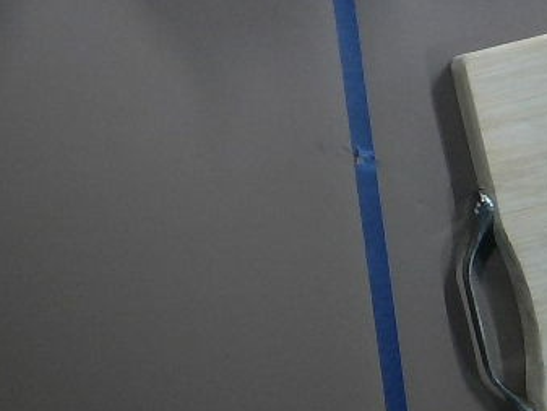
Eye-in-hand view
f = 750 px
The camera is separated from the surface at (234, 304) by 13.7 inches.
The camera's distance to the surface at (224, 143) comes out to 13.5 inches.
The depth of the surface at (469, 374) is 14.2 inches.
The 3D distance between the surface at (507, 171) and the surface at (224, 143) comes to 4.9 inches.
